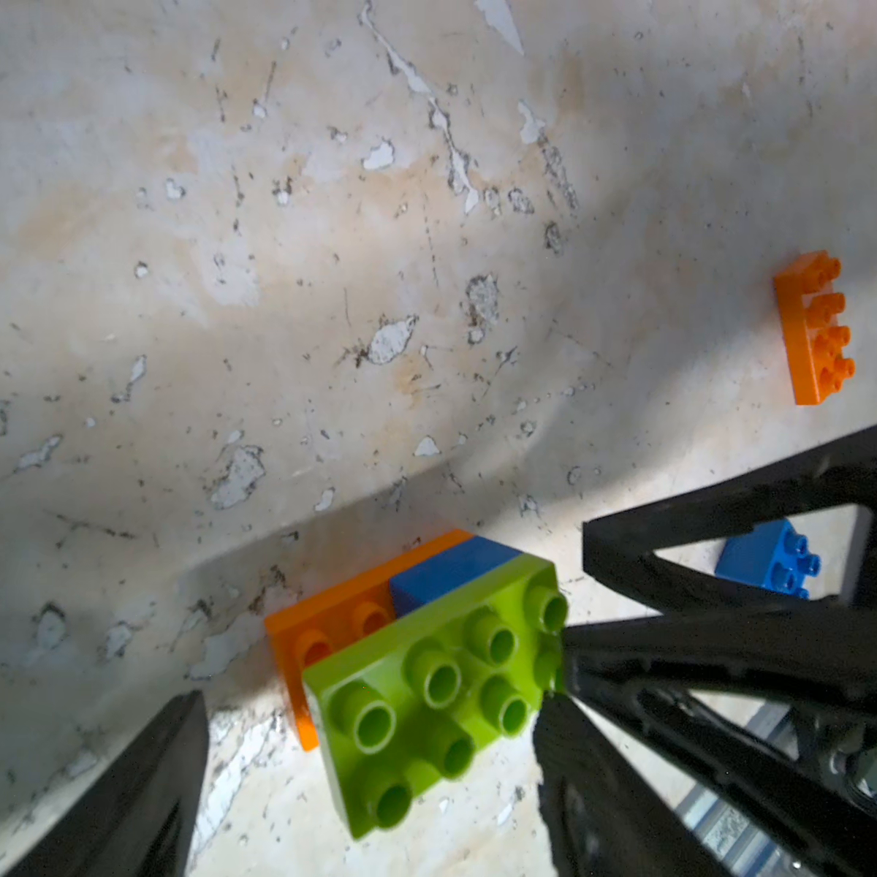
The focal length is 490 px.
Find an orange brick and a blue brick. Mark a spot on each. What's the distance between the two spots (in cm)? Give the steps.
Orange brick: pixel (814, 339), depth: about 23.9 cm
Blue brick: pixel (478, 555), depth: about 12.9 cm
Gap in the image plane: about 20.2 cm
Depth gap = 23.9 - 12.9 = 11.0 cm
Distance = sqrt(gap in the image plane^2 + depth gap^2) = sqrt(20.2^2 + 11.0^2) = 23.0 cm
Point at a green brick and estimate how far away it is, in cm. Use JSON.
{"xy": [438, 683], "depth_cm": 10.2}
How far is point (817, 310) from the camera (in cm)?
23.3
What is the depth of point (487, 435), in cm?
15.7
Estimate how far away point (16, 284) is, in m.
0.099
